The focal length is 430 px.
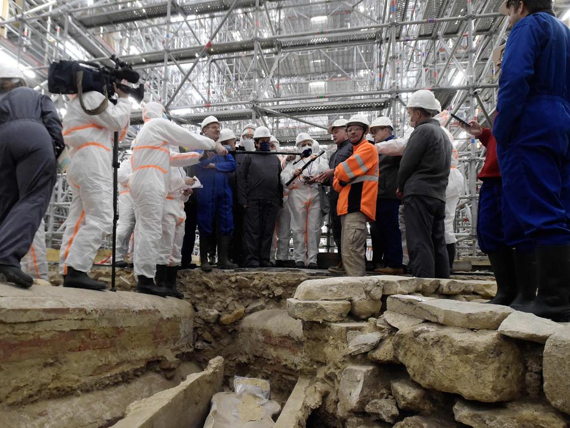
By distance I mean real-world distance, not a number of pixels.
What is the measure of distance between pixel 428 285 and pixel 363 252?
129cm

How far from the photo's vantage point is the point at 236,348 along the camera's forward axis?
4.90 meters

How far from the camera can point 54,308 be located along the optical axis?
2650 millimetres

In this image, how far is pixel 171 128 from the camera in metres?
4.31

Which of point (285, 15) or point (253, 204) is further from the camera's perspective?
point (285, 15)

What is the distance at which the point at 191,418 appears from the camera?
308 centimetres

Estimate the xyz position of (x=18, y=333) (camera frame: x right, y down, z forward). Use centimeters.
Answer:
(-153, 69, 239)

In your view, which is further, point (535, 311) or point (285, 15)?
point (285, 15)

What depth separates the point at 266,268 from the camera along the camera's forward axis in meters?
5.41

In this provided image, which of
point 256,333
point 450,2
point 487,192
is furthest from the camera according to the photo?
point 450,2

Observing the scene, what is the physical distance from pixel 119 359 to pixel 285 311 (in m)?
2.04

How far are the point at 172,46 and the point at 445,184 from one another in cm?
836

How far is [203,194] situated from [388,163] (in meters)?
2.32

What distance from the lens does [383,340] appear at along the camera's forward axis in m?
2.69

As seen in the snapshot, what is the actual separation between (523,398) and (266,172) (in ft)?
14.2

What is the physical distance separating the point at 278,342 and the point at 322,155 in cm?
325

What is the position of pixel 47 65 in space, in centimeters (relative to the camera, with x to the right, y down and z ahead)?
(-533, -333, 938)

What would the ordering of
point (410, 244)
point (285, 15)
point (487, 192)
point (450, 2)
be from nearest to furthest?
point (487, 192)
point (410, 244)
point (450, 2)
point (285, 15)

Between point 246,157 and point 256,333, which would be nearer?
point 256,333

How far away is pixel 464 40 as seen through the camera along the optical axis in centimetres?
1115

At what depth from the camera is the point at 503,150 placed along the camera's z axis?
8.31 feet

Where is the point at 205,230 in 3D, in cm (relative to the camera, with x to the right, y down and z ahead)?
(-103, 22, 553)

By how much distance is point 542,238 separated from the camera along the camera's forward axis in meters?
2.28
